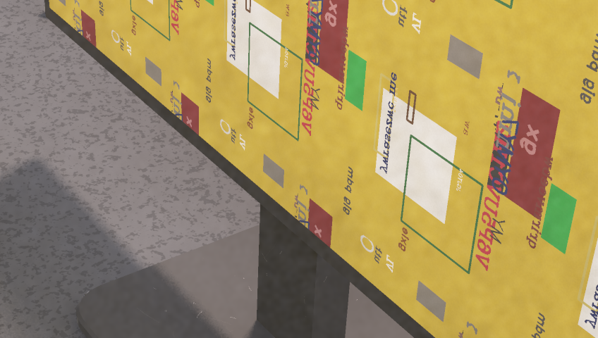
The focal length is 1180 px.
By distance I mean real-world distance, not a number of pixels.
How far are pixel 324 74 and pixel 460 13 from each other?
0.109 metres

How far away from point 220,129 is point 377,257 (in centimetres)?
14.1

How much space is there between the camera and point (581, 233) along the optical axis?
44.8cm

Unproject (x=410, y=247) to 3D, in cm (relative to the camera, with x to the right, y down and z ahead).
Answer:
(5.1, 3.6, 54.5)

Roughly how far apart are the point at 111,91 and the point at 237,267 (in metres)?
0.264

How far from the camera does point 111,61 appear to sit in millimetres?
761

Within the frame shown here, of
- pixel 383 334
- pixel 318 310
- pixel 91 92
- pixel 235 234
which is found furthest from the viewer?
pixel 91 92

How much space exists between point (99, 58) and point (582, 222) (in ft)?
1.374

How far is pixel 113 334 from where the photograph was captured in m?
0.705

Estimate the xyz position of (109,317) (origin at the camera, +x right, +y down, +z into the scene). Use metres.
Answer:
(-0.115, 0.091, 0.717)

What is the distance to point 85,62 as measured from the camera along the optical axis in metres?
1.003

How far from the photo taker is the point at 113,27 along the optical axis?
29.21 inches

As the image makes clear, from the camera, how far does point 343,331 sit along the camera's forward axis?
2.251ft

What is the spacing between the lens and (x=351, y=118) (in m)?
0.553

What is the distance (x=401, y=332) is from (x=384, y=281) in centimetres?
15.4

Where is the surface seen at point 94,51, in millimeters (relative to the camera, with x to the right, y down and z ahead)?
(-135, -78, 779)

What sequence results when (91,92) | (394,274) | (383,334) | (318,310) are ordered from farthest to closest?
1. (91,92)
2. (383,334)
3. (318,310)
4. (394,274)

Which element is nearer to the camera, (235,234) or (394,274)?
(394,274)

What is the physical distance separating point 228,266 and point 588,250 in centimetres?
35.3

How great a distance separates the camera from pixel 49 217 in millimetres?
816

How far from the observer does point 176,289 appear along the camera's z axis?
29.20 inches

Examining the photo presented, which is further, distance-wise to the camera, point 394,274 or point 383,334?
point 383,334
